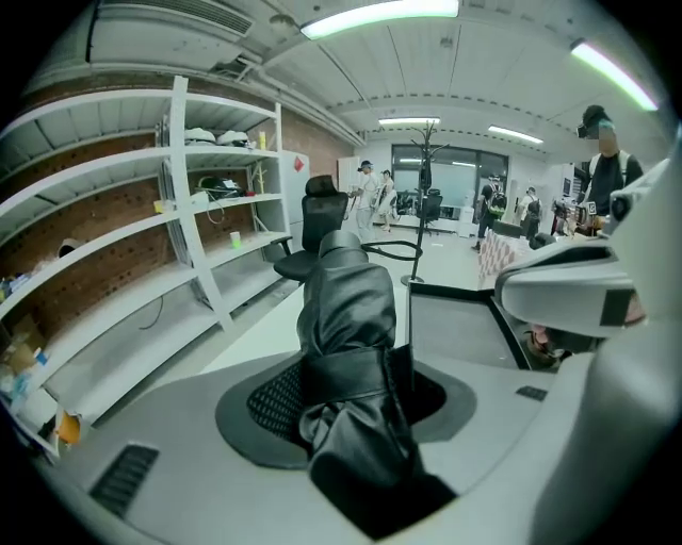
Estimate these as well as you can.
How far is the spot at (411, 233) from me, looking through this camera?
(1) 32.58 m (2) 16.14 m (3) 7.99 m (4) 3.96 m
4

Camera distance of the spot at (434, 191)?
(1) 3.72 m (2) 2.22 m
1

Tell me the distance from the viewpoint to the spot at (196, 325).
(1) 1.01 m (2) 1.72 m (3) 2.94 m
1

What is the Euclidean distance between the spot at (420, 234) and the spot at (340, 246)?
(1) 1.70 m (2) 3.03 m (3) 0.95 m
1

